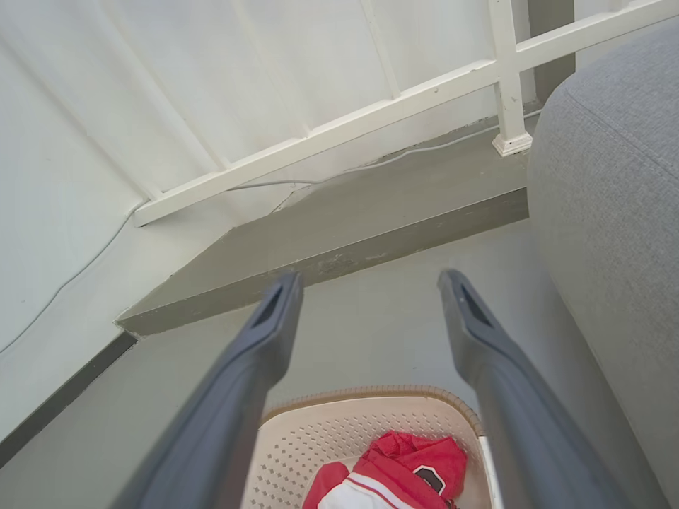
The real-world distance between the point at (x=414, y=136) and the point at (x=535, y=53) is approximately 0.361m.
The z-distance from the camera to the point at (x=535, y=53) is 0.567m.
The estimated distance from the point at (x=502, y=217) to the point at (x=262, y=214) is 0.650m.
